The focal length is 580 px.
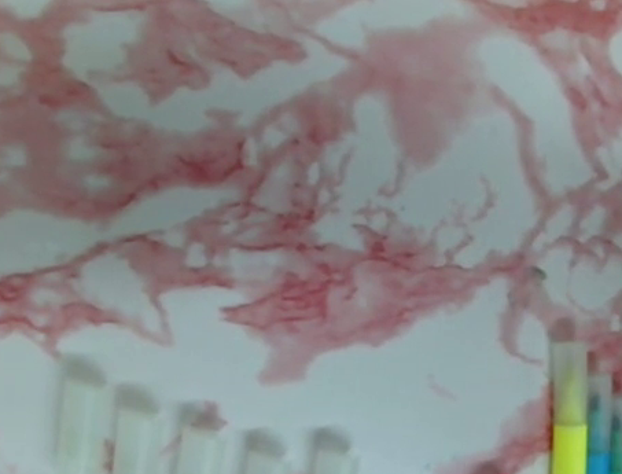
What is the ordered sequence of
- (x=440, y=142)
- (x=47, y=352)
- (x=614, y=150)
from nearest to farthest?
(x=47, y=352), (x=440, y=142), (x=614, y=150)

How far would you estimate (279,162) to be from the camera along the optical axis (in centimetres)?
20.3

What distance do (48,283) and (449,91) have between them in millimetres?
167

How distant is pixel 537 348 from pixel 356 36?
0.146 meters

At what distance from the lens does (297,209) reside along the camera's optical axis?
0.668ft

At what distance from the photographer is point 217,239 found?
19.4 cm

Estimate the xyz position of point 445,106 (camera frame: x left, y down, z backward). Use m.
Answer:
(-0.053, -0.052, -0.226)

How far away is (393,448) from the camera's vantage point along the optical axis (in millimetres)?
205

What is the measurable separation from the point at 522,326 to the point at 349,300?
77 mm

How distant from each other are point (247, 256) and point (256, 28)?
0.084m

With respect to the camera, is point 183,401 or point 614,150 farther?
point 614,150

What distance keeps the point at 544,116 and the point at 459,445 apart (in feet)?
0.478

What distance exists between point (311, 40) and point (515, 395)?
0.162 m

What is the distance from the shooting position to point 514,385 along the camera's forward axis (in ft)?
0.731

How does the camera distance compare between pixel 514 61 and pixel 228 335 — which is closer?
pixel 228 335

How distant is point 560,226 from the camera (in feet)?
0.778

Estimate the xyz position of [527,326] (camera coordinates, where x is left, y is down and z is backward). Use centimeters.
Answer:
(-8.9, 3.7, -22.7)

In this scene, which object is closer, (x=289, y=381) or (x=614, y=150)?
(x=289, y=381)

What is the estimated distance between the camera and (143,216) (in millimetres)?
188

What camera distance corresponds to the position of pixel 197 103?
0.645ft

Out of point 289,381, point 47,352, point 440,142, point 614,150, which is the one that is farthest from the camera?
point 614,150

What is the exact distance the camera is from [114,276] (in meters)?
0.183

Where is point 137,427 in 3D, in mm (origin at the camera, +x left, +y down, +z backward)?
(58, 63, -180)
